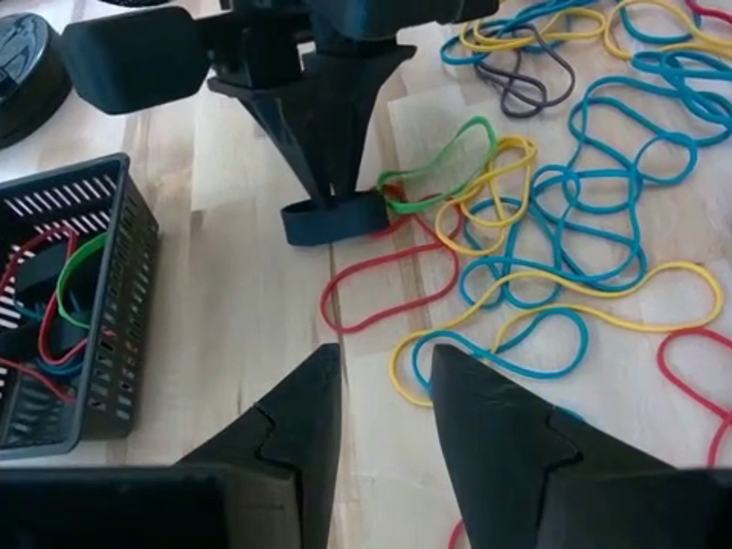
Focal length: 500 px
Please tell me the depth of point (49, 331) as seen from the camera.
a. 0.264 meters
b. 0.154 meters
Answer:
a.
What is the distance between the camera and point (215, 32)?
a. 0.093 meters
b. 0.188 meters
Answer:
b.
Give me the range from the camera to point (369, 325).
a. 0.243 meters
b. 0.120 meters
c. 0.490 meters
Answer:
a.
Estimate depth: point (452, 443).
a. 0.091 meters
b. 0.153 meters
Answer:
a.
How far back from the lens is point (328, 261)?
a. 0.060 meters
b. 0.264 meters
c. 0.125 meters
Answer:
b.
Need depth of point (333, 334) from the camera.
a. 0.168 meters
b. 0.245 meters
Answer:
b.
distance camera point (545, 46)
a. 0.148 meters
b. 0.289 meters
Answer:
b.
